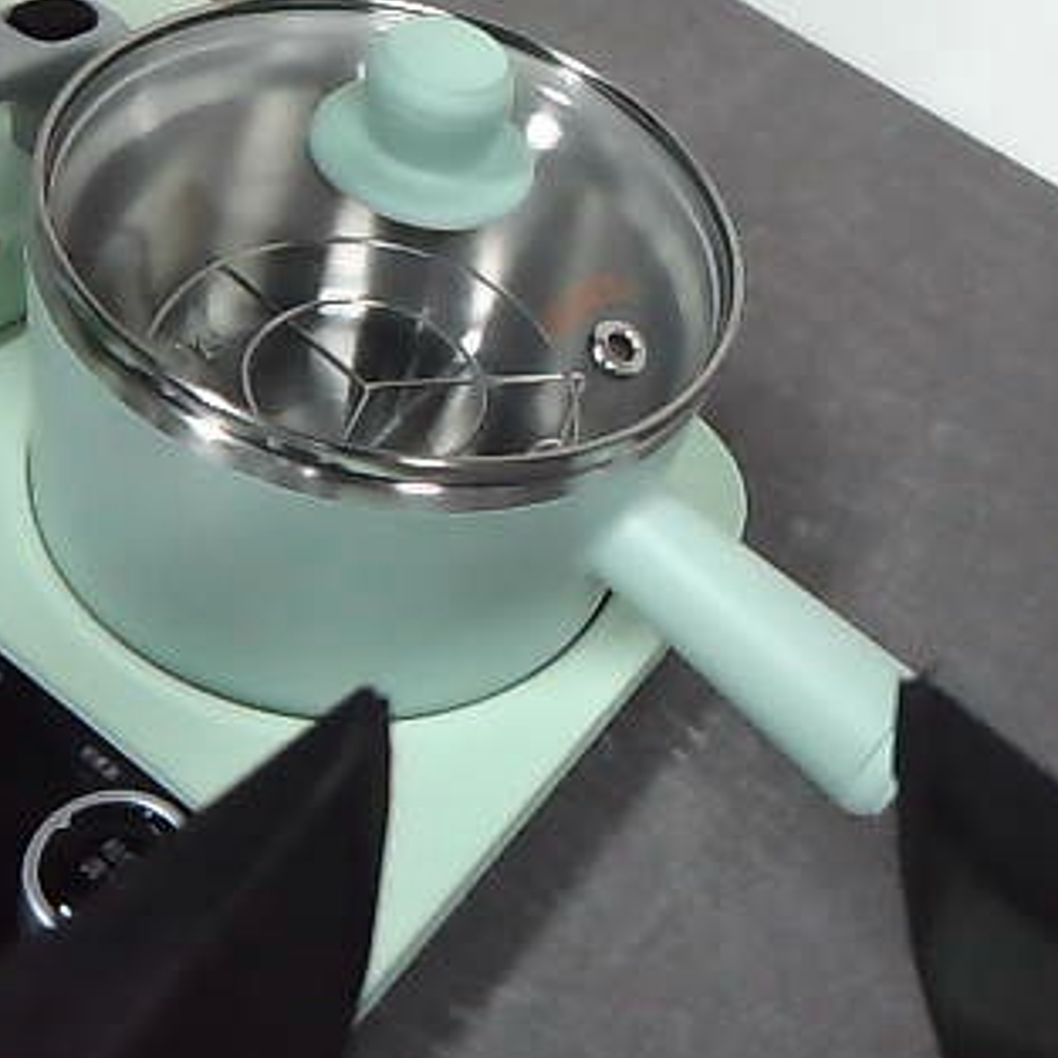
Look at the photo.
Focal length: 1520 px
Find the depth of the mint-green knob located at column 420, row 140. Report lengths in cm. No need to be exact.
Around 31 centimetres.

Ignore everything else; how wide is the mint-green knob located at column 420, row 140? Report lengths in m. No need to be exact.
I'd estimate 0.04 metres.

